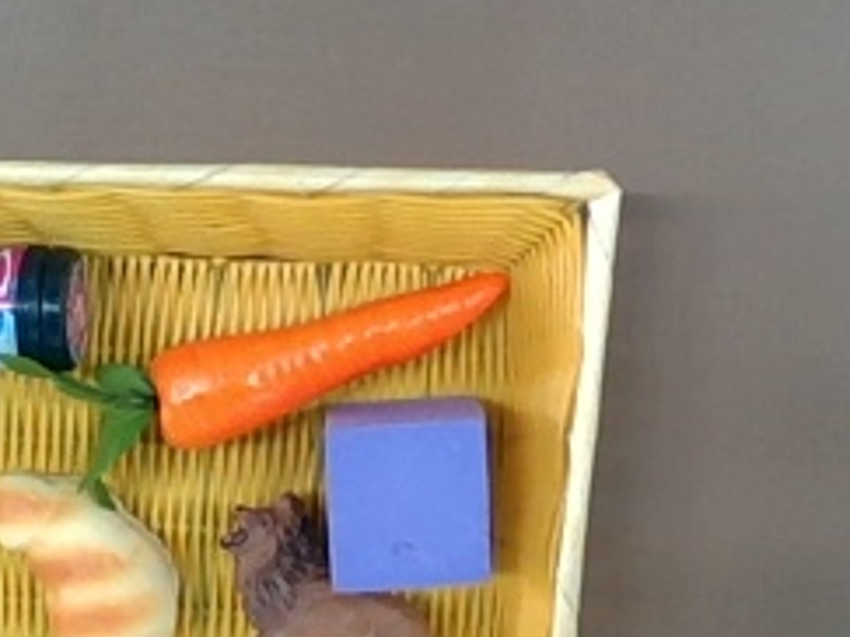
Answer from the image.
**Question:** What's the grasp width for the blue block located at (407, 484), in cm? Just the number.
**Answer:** 5.9

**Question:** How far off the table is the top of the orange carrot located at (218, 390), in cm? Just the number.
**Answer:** 4.1

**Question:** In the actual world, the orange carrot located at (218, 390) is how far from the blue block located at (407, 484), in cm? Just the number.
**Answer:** 8.2

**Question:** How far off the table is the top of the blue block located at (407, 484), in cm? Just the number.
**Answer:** 6.4

